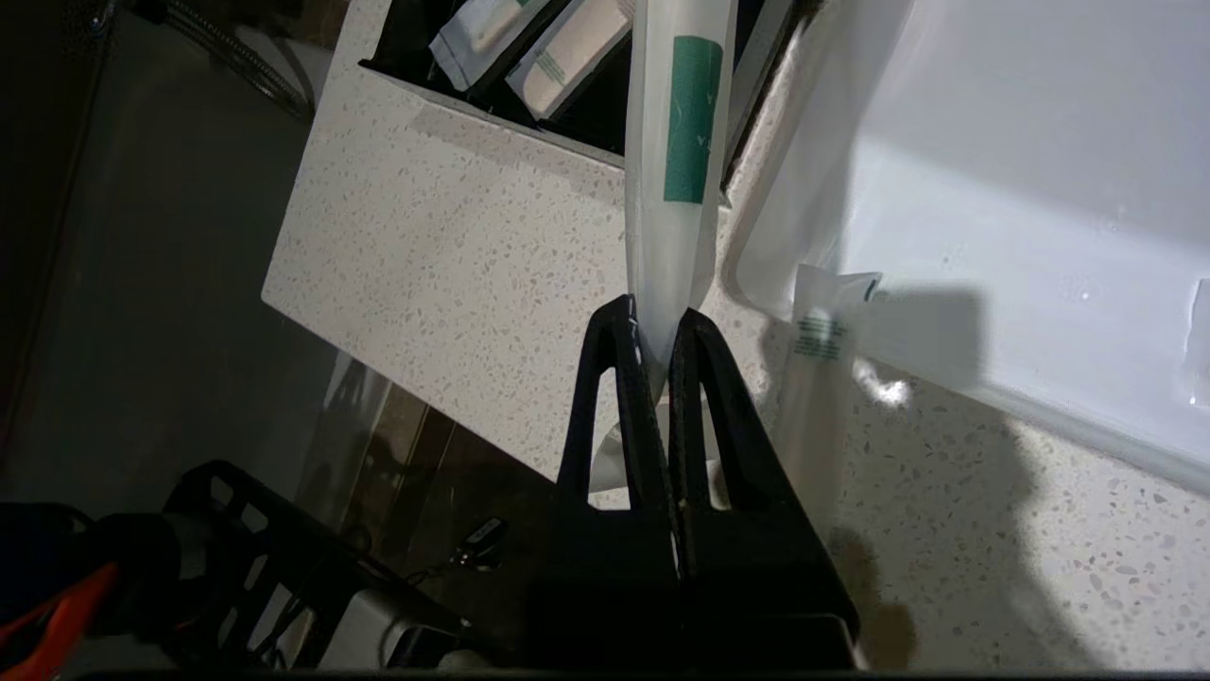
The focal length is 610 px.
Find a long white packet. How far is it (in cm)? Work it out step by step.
Location: (829, 296)
Endpoints: (781, 394), (847, 404)
Size in pixels = sqrt((847 - 781)^2 + (404 - 394)^2) = 67 px
True size ≈ 3.0 cm
Depth = focal length * true size / size in pixels = 610 * 3.0 / 67 = 27.3 cm
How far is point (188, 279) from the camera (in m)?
0.99
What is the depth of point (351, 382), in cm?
72.8
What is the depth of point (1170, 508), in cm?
22.7
